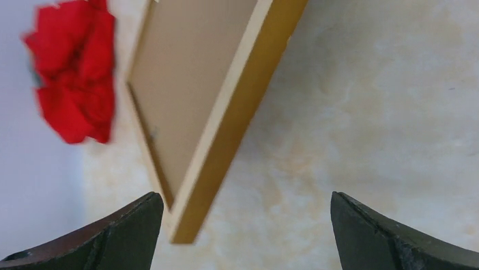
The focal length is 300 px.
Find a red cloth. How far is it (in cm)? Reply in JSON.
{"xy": [70, 41], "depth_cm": 47.5}
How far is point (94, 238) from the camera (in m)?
0.09
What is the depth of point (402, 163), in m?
0.24
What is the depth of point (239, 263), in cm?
34.6
